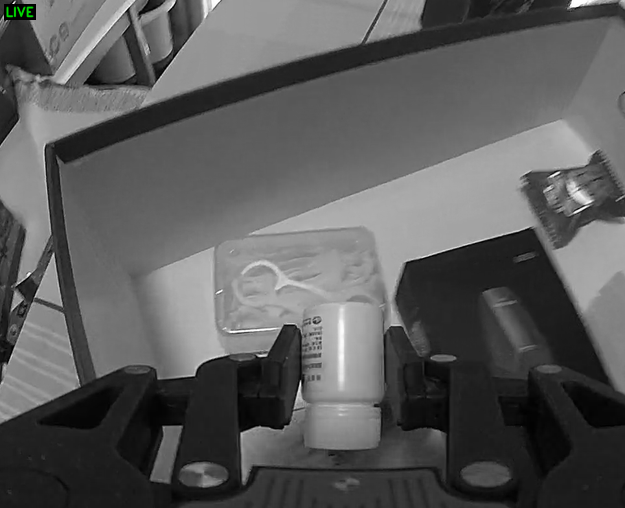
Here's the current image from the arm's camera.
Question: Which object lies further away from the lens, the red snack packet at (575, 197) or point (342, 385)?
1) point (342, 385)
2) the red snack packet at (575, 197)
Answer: 2

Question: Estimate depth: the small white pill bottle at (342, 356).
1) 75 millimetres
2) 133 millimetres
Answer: 2

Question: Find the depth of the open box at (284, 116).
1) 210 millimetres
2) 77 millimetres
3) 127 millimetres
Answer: 1

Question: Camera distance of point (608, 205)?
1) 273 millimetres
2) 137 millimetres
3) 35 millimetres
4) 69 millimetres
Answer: 1

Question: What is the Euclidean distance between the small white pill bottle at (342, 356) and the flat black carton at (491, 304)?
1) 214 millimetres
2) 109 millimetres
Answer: 2

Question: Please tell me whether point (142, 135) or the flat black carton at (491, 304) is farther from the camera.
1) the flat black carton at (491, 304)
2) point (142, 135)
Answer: 1

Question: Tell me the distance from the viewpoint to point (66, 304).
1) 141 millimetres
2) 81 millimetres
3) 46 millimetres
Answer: 1

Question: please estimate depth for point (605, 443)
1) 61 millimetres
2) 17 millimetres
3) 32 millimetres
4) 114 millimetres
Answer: 1

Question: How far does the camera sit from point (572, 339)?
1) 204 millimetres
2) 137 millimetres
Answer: 1

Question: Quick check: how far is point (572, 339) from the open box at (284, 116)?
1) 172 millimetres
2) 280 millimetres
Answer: 1

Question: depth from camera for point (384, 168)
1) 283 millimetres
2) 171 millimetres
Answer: 1

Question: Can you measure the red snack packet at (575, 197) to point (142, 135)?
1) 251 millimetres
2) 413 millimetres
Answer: 1

